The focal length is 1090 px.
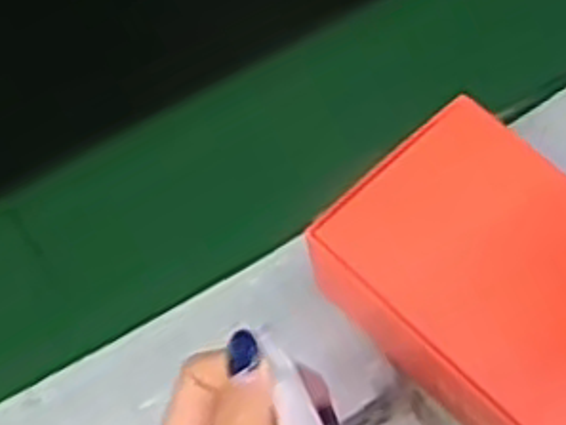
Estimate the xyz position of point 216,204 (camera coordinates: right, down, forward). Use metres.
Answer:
(-0.055, -0.007, 0.933)

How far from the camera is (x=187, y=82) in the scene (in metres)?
0.938

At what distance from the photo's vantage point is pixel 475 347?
0.398 metres

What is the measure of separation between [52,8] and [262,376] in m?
0.622

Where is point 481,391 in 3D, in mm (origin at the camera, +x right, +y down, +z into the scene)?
(72, 65, 393)

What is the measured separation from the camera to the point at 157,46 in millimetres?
925

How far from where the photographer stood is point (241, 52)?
0.943 metres

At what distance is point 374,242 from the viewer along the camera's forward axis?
0.419 m

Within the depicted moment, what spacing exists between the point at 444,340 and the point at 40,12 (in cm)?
58.4

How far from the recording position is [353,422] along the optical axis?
0.454 metres

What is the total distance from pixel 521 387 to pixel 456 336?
0.030 meters

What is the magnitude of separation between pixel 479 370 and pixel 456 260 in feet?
0.142

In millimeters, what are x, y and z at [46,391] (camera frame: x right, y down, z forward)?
(-96, 73, 472)

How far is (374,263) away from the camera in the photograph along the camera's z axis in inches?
16.39

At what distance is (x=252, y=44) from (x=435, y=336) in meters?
0.575

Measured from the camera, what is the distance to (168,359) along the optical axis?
473mm

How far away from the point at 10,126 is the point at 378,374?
0.515 meters

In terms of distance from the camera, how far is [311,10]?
3.065 feet
